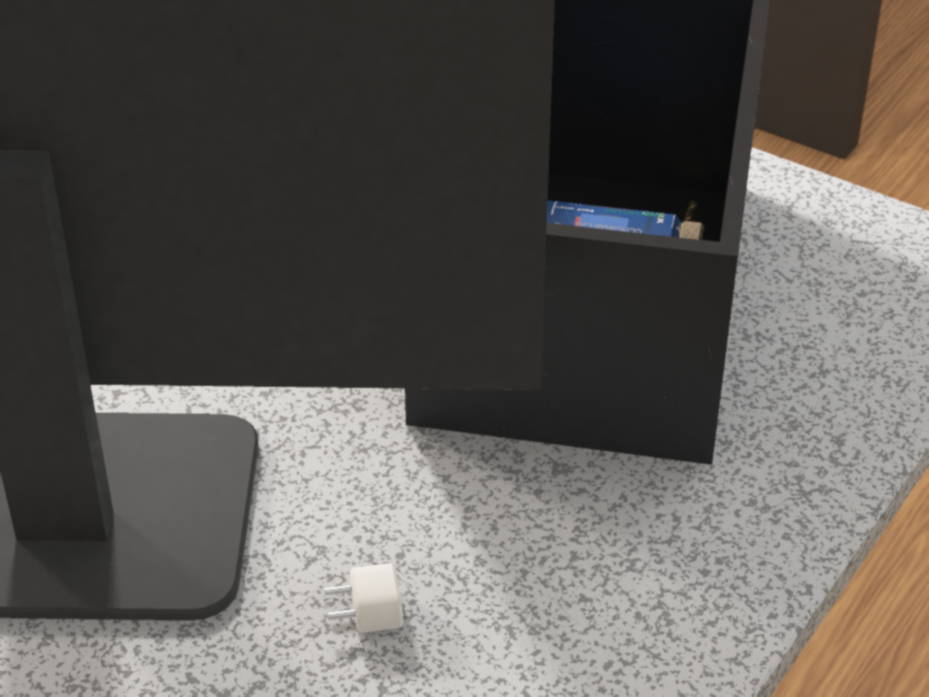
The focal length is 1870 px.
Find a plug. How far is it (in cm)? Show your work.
Location: (372, 598)
Edges: (359, 567), (367, 631)
Size in pixels = sqrt((367 - 359)^2 + (631 - 567)^2) = 64 px
True size: about 3.8 cm
Distance from the camera = focal length * true size / size in pixels = 1870 * 3.8 / 64 = 111.0 cm
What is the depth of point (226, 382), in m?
1.08
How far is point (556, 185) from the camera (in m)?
1.41
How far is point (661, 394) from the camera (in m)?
1.16
